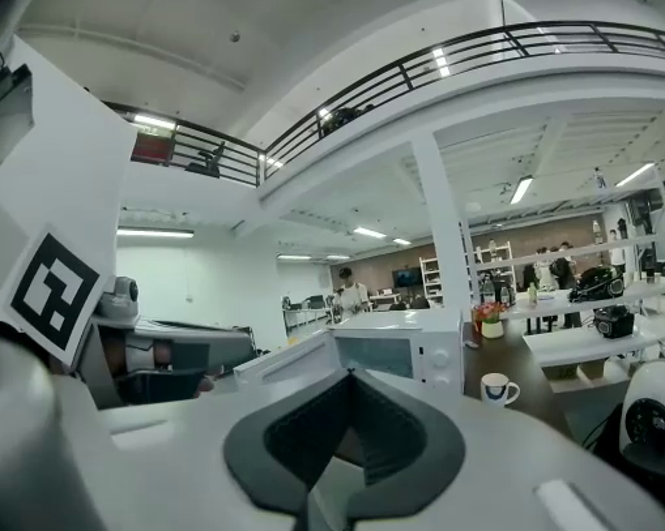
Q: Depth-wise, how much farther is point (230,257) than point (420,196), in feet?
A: 2.9 ft, approximately.
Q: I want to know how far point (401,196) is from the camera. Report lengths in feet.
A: 10.4 ft or so.
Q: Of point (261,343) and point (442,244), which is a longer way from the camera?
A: It's point (261,343).
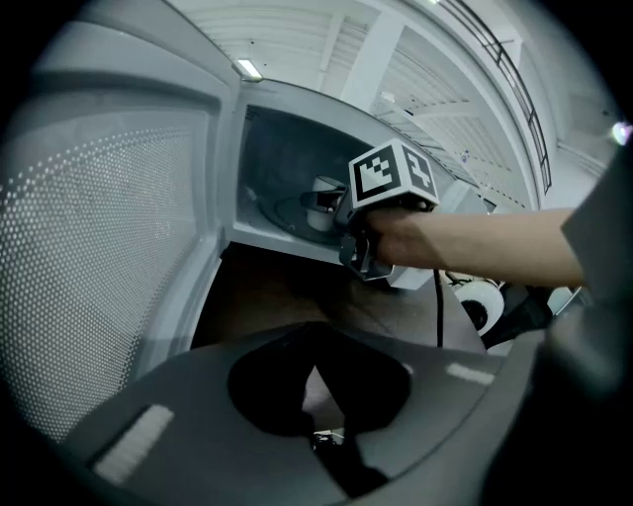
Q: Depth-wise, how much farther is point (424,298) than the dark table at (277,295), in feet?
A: 0.4 ft, approximately.
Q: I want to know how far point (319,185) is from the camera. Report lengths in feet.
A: 0.8 ft or so.
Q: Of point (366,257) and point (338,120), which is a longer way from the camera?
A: It's point (366,257).
